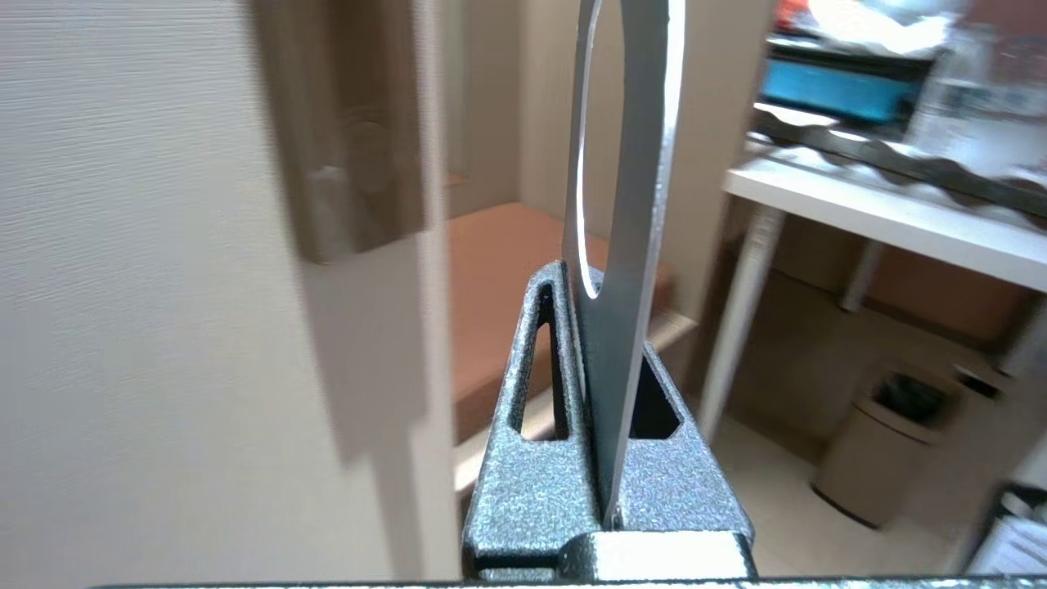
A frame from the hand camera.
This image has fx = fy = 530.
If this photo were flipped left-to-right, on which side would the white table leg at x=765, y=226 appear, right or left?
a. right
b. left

b. left

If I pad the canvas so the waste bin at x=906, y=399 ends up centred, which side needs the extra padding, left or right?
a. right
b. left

a. right

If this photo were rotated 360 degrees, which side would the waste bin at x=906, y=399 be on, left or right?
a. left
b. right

b. right

